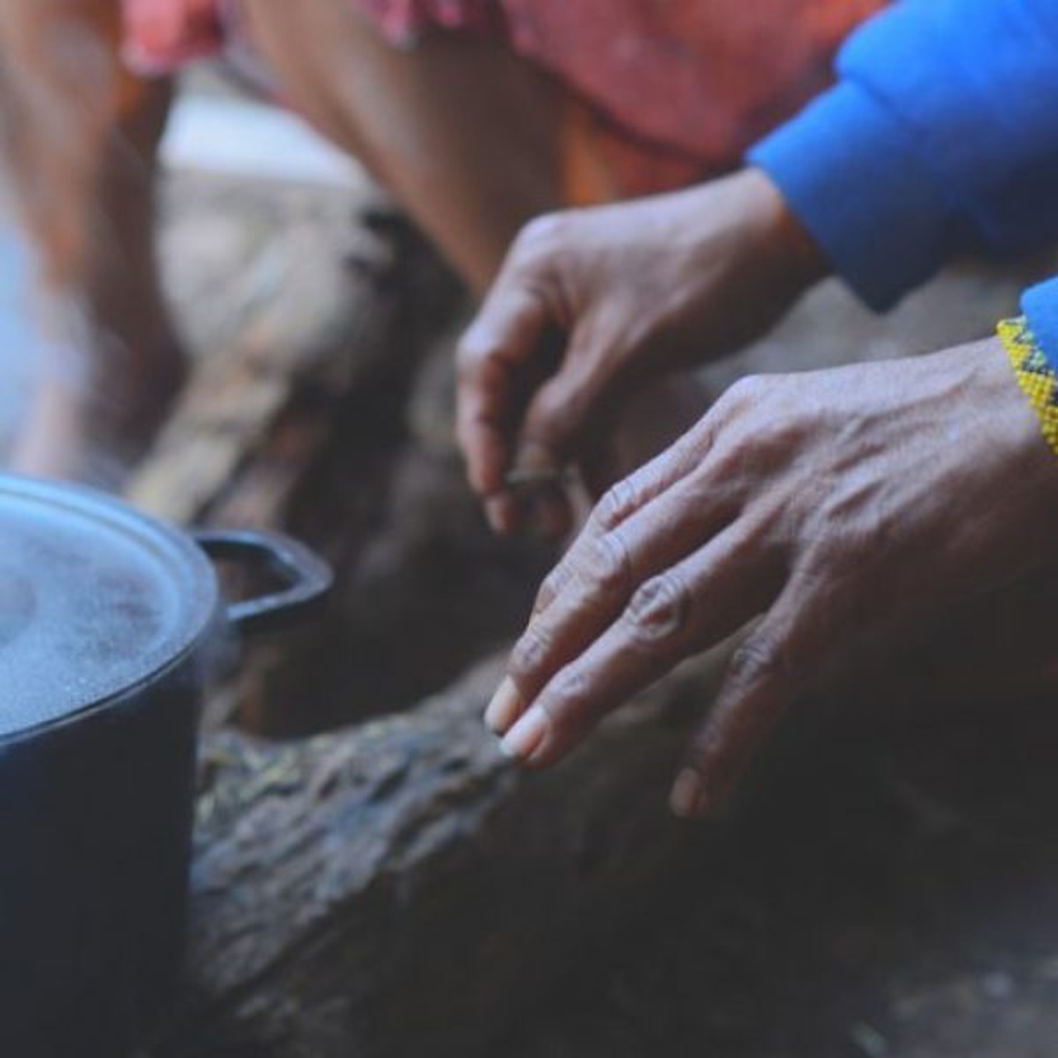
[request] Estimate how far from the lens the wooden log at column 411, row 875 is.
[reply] 105.0cm
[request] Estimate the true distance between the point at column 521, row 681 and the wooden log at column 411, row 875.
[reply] 19.0cm
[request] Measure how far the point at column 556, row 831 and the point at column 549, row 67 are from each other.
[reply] 35.2cm
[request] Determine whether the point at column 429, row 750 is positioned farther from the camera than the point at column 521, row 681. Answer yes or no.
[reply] Yes
